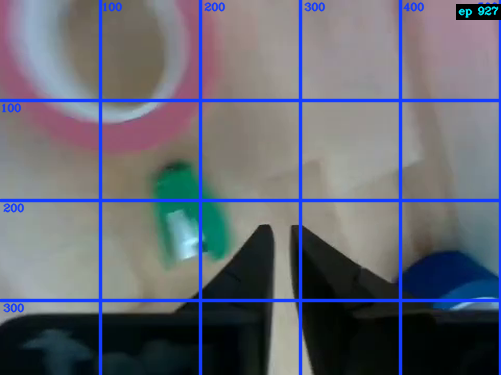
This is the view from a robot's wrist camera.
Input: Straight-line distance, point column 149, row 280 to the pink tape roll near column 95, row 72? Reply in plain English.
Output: I get 3.3 inches.
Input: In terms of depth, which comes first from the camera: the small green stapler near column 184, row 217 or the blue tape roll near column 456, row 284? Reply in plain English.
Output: The nearer one is the small green stapler.
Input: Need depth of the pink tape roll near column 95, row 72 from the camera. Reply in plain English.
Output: 4.6 inches, roughly.
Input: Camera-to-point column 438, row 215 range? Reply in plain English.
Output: I'd say 6.2 inches.
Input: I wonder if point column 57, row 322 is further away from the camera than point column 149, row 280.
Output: No.
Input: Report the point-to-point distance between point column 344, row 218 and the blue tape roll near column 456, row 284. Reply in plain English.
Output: I'd say 2.3 inches.
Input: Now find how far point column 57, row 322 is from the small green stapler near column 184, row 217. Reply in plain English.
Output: Looks like 3.5 inches.
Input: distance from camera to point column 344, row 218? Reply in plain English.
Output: That's 5.9 inches.
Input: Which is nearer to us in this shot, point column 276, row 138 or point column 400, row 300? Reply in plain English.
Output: That's point column 400, row 300.
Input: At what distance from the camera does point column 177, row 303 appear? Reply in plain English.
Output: 5.9 inches.
